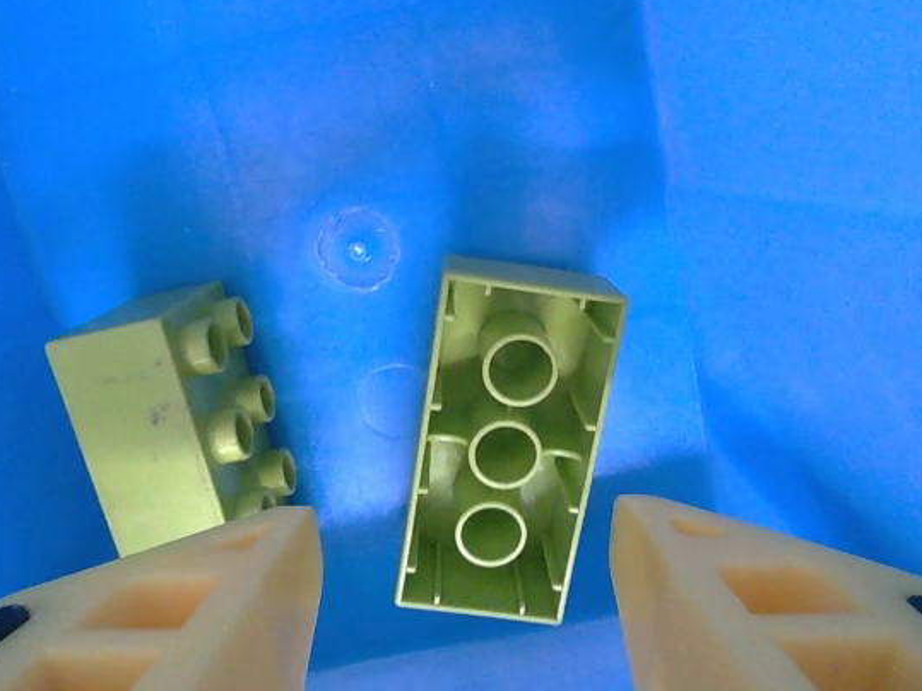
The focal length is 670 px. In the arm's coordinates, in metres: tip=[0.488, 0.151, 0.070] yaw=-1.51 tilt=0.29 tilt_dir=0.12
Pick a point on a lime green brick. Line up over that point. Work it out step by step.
Lime green brick: pixel (510, 443)
Where the gripper would land: (466, 462)
Error right in the image ≈ 0.008 m
Error up in the image ≈ 0.002 m
Image right, in the arm's axes = (cos(yaw), sin(yaw)) = (cos(-1.51), sin(-1.51)) = (0.061, -0.998)
Image up, in the arm's axes = (-sin(yaw), cos(yaw)) = (0.998, 0.061)
Move = error right × image right + error up × image up = 0.008 × (0.061, -0.998) + 0.002 × (0.998, 0.061) = (0.002, -0.008) m
Goal = tip + move = (0.488, 0.151) + (0.002, -0.008) = (0.490, 0.143) m
Distance to move = √(0.002² + (-0.008)²) = 0.008 m
Lined up before moving (within 0.02 m)? 0.008 < 0.02, so yes
